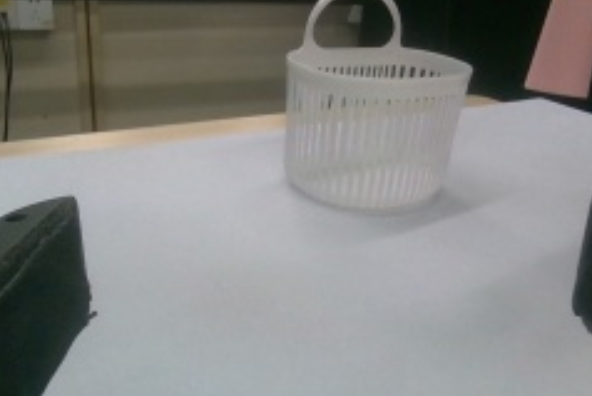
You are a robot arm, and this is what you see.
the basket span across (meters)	0.12
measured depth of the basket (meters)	0.33
